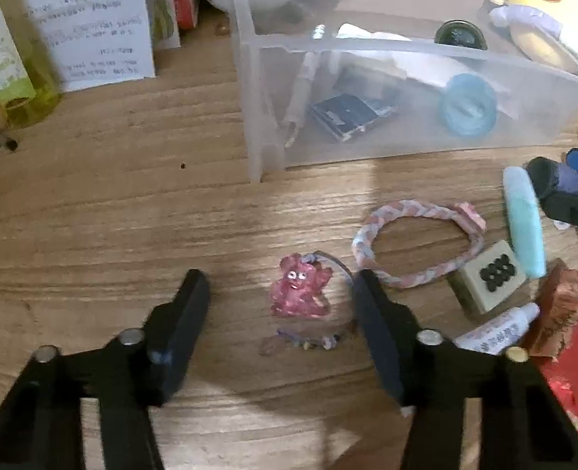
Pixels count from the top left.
**Pixel (296,160) — depth?**
15.1 centimetres.

**Distance of pixel (546,195) from camera < 8 centimetres?**
No.

**Which is closer to the camera if you compare pixel (255,335) and pixel (376,2)?**
Pixel (255,335).

**What's the range from the camera to pixel (248,461)?**
9.6 centimetres.

**So how far away from us is pixel (354,167) in this picture?**
16.2 centimetres.

**Has pixel (161,216) got more than 6 centimetres of space between it and the camera?**
Yes.

**Tell me the distance between pixel (546,195) and pixel (296,160).**
15.9 centimetres.

